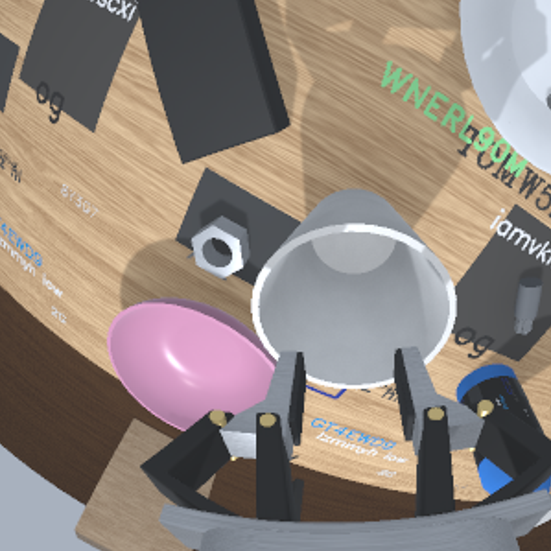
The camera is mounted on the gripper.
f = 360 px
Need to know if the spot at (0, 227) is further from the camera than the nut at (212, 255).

Yes

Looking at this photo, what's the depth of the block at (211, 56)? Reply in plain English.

The range from the camera to the block at (211, 56) is 15 cm.

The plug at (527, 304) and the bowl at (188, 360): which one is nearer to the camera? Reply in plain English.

Looking at the plug at (527, 304) and the bowl at (188, 360), what sits nearer the lens is the plug.

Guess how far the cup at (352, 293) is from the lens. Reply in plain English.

The cup at (352, 293) lies at roughly 21 cm from the camera.

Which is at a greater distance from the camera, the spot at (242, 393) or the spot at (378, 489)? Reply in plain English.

Measured from the camera, the farther of the spot at (242, 393) and the spot at (378, 489) is the spot at (378, 489).

